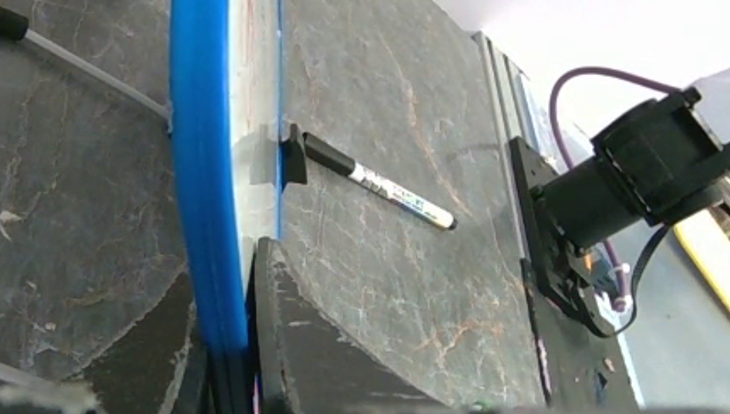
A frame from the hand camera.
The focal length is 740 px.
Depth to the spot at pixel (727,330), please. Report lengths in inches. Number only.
36.6
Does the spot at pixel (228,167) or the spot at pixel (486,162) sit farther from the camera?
spot at pixel (486,162)
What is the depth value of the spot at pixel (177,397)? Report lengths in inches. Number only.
2.9
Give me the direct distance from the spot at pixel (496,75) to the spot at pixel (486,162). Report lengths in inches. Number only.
8.3
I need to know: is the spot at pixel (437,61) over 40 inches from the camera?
no
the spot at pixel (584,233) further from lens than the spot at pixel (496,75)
no
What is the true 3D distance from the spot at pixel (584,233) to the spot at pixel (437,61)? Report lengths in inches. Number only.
7.9
